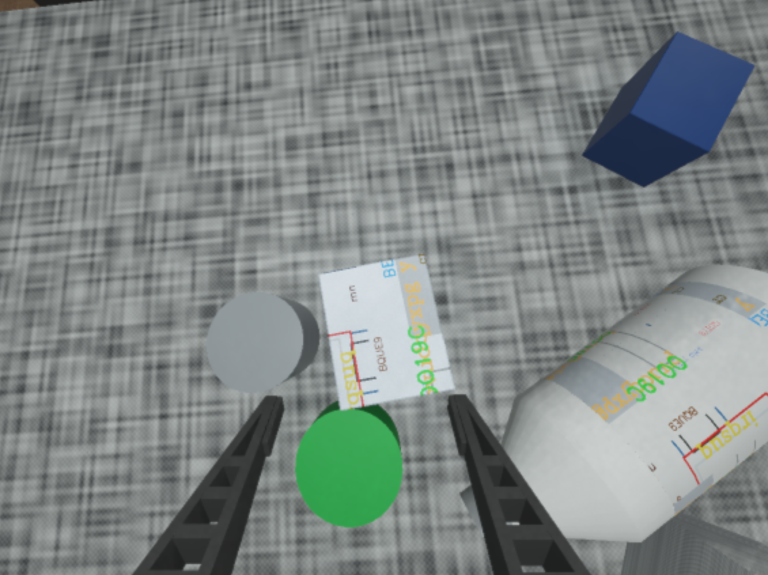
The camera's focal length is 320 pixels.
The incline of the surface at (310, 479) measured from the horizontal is 0°.
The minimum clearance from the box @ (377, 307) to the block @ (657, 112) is 13 cm.
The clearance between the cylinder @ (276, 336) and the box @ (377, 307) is 1 cm.
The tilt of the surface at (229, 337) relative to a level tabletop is 0°.
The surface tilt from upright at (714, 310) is 42°.
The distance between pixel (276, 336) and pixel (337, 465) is 7 cm.
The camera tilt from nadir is 7°.
